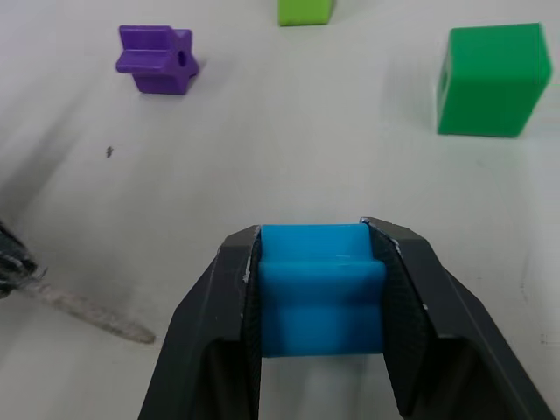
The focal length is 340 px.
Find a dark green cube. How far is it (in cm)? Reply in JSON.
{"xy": [489, 79], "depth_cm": 11.6}
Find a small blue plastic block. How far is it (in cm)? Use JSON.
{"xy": [321, 290], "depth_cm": 7.7}
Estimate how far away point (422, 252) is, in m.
0.071
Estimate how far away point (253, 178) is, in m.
0.142
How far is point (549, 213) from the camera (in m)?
0.110
